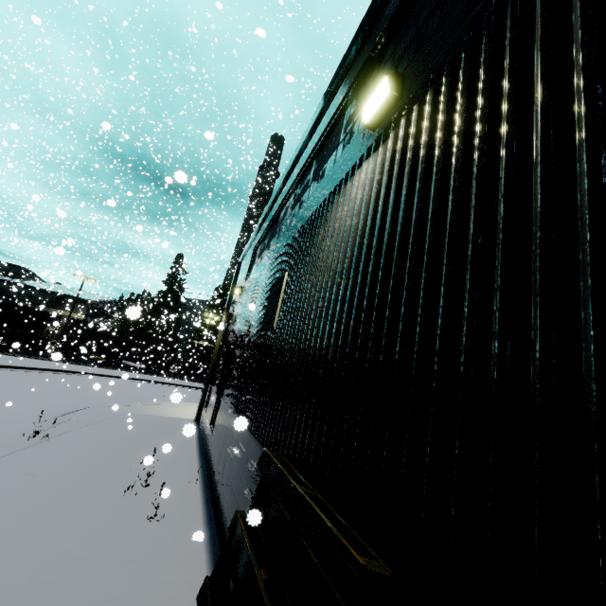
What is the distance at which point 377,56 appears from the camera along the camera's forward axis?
4.25m

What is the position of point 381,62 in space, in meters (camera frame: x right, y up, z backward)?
(1.07, 3.30, -4.15)

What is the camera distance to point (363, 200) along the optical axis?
3059mm

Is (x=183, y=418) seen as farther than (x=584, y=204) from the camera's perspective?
Yes

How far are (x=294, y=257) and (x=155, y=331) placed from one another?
166 feet

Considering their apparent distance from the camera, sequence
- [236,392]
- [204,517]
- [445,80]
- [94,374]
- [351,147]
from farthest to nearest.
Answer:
[94,374] → [236,392] → [204,517] → [351,147] → [445,80]

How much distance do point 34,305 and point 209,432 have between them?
45.0m

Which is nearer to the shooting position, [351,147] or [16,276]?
[351,147]

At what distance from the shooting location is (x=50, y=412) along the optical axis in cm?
1116

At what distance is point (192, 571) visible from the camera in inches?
155

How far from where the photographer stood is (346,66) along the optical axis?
199 inches

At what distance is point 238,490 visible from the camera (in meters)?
4.47

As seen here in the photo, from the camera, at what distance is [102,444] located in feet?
26.5

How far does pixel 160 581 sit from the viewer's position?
3.66 m

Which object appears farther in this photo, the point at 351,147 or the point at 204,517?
the point at 204,517

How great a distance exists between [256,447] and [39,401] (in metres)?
13.1

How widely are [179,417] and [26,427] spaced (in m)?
5.62

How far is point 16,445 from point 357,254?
8.73 m

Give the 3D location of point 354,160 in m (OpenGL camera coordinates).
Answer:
(0.62, 1.70, -3.62)

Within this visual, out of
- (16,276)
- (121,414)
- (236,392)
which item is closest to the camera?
(236,392)

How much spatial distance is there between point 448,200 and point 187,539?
18.8ft

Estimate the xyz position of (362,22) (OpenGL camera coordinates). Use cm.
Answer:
(88, 417, -450)

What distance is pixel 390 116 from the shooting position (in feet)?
9.78
